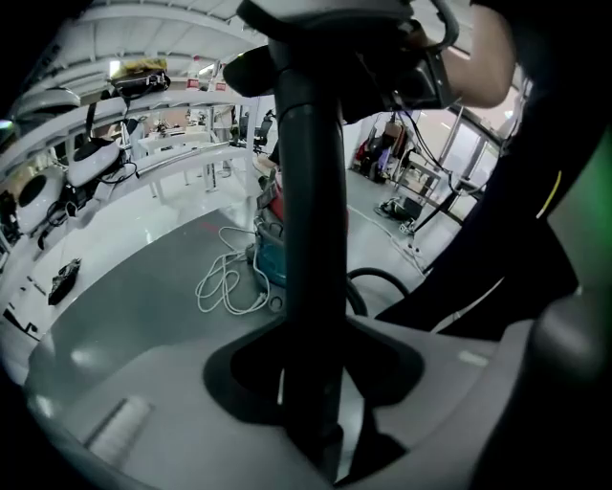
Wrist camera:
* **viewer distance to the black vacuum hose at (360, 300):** 39.1 centimetres
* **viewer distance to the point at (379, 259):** 96.8 centimetres
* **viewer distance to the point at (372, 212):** 155.3 centimetres
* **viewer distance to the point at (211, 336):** 40.8 centimetres
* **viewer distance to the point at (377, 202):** 188.7 centimetres
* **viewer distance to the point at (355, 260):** 89.9 centimetres
